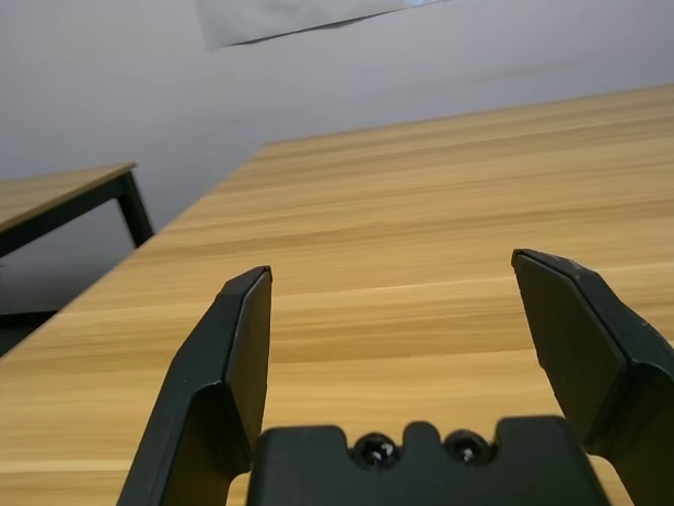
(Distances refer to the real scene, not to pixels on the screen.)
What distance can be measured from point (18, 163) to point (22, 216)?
81.4 cm

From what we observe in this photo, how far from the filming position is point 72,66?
1.161 m

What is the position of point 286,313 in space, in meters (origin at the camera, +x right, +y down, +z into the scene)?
(-0.036, 0.043, 0.308)

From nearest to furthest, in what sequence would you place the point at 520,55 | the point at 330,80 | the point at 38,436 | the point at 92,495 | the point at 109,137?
the point at 92,495 < the point at 38,436 < the point at 520,55 < the point at 330,80 < the point at 109,137

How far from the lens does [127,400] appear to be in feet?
0.822

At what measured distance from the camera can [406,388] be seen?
0.739ft

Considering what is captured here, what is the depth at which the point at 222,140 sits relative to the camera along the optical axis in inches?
46.45

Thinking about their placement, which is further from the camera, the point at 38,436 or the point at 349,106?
the point at 349,106

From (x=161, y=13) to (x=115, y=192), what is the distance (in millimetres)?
500

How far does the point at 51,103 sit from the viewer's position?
4.001ft

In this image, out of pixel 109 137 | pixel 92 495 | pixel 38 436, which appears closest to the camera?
pixel 92 495

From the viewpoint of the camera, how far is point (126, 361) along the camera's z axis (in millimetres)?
286

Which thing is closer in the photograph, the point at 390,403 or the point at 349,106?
the point at 390,403

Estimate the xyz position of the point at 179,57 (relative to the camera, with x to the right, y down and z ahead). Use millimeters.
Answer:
(-400, -499, 1101)

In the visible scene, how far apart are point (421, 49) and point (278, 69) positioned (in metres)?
0.348

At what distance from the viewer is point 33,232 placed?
0.711 meters

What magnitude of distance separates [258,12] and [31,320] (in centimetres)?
136.6

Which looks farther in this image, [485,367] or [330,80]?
[330,80]

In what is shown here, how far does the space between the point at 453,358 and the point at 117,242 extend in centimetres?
138.8

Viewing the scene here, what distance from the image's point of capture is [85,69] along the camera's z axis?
1158 millimetres

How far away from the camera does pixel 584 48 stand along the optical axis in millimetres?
916

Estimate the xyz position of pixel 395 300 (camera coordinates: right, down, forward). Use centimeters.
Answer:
(4.1, 3.3, 30.1)

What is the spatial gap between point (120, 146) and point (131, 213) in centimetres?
42.5
